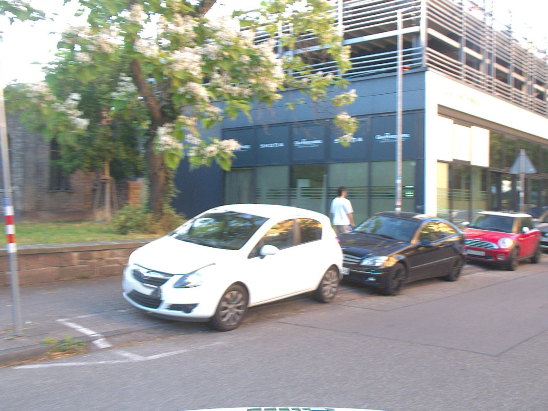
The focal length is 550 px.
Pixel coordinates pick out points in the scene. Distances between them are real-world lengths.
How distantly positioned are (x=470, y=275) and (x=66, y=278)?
9.16 m

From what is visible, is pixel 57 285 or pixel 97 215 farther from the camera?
pixel 97 215

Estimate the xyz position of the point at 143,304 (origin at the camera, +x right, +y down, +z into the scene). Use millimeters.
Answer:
(-1660, 1209, 7021)

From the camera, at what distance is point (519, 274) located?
13639 millimetres

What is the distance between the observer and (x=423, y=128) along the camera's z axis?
61.6 ft

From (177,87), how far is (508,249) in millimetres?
11043

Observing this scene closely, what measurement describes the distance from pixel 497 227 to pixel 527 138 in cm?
1299

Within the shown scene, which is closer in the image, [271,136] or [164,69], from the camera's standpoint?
[164,69]

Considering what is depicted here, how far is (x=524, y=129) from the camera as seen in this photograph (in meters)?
25.7

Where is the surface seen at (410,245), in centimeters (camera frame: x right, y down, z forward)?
(267, 74, 1088)

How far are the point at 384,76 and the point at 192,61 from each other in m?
14.0

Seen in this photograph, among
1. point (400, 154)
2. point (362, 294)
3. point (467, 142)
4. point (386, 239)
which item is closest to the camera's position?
point (362, 294)

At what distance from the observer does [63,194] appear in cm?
2525

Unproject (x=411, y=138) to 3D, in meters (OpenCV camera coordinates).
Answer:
(4.70, -2.18, 18.98)

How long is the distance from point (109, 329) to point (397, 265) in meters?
5.73

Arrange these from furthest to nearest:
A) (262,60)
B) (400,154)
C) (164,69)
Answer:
(400,154)
(262,60)
(164,69)

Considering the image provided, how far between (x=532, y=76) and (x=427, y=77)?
16.2 meters

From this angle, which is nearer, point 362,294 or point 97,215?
point 362,294

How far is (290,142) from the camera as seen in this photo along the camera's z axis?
71.6ft

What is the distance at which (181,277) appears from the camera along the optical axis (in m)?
6.89

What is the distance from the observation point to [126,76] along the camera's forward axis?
26.8ft

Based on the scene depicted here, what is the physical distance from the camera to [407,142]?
19039mm

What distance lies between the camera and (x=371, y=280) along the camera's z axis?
1027 cm
